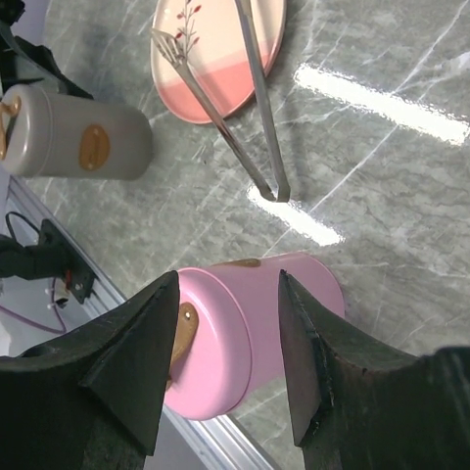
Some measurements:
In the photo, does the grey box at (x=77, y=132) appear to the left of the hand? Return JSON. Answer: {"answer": true}
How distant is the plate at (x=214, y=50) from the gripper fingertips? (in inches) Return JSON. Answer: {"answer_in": 14.6}
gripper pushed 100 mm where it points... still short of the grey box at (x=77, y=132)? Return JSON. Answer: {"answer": true}
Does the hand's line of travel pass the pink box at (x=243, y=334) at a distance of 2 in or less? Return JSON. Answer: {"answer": false}
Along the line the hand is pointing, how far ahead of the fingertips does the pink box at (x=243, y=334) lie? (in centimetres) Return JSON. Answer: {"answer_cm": 2.9}
